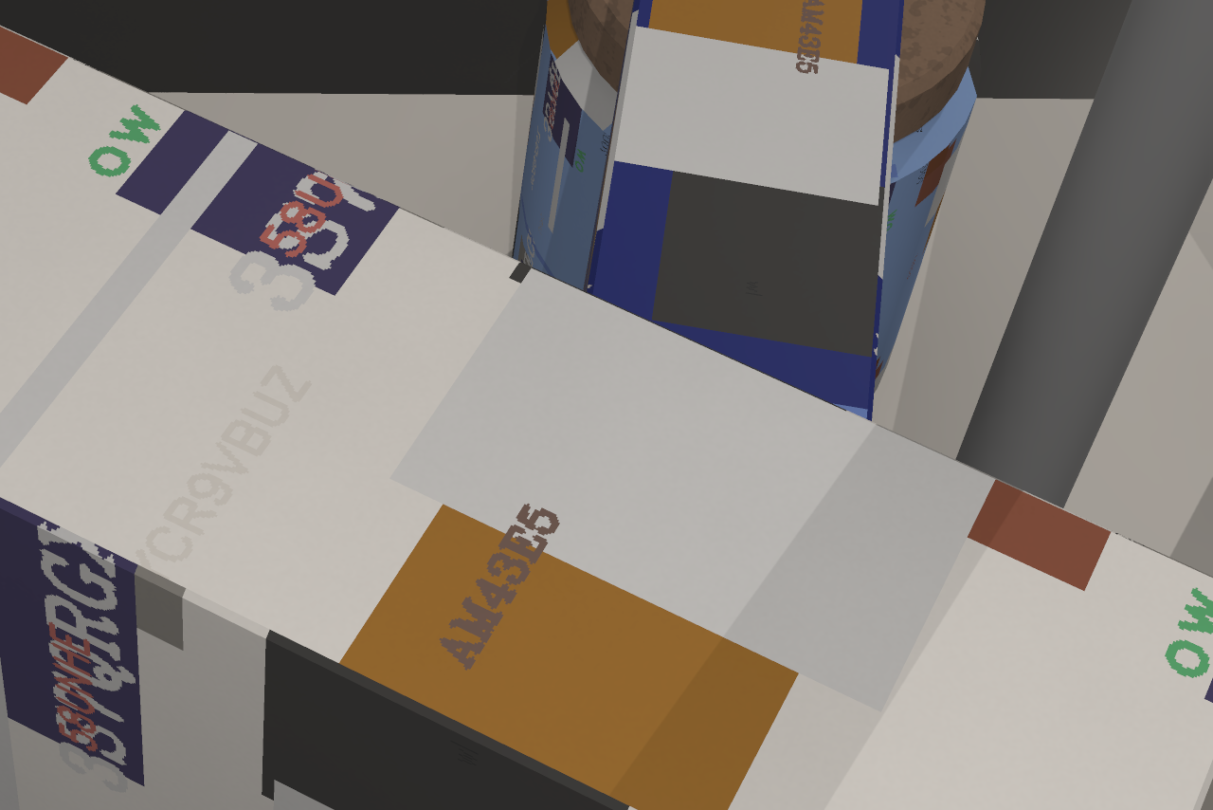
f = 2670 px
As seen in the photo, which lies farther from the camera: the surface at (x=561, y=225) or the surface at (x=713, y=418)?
the surface at (x=561, y=225)
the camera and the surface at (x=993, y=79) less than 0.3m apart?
no
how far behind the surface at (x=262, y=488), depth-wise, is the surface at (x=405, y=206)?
roughly 0.289m
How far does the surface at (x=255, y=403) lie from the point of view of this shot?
roughly 0.300m
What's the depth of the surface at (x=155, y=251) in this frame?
roughly 0.312m
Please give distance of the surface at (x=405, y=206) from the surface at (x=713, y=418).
roughly 0.285m
